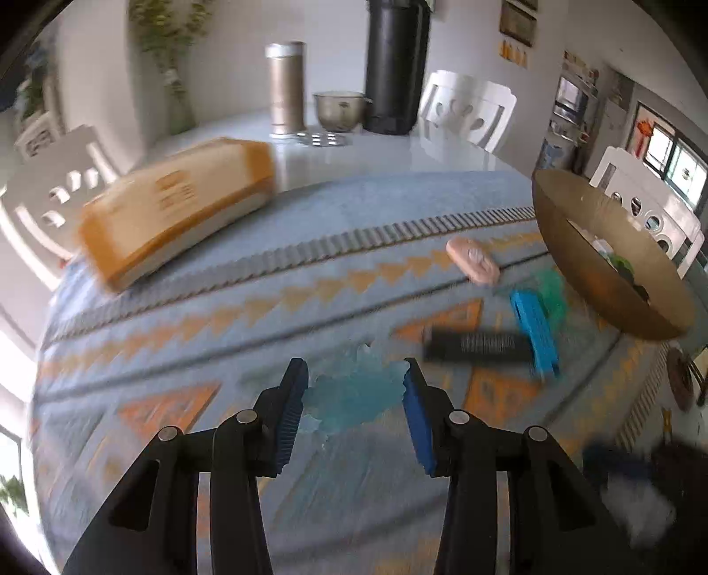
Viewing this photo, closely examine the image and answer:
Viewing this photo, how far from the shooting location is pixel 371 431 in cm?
13.3

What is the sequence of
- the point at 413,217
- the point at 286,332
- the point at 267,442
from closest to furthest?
1. the point at 267,442
2. the point at 286,332
3. the point at 413,217

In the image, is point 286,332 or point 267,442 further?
point 286,332

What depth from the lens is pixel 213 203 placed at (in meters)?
0.208

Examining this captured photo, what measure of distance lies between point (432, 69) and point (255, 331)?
3.616 ft

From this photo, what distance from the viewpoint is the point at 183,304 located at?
0.181 m

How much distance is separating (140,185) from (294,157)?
0.834 feet

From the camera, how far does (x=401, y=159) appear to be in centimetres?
38.0

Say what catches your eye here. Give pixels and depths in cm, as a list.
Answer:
- teal toy (352, 399): 11.6 cm
- cloth (221, 309): 18.0 cm

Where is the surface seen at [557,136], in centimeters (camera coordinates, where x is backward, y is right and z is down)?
(-252.3, 293.7, -225.3)

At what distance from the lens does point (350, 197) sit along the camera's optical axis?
28.6 centimetres

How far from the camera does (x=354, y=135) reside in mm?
456

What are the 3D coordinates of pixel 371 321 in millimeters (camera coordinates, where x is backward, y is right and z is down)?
(-181, 13, 18)

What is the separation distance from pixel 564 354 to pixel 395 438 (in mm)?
153

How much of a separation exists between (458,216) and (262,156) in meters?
0.212

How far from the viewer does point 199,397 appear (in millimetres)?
137

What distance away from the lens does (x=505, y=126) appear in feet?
1.668

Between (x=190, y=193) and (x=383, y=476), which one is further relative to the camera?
(x=190, y=193)
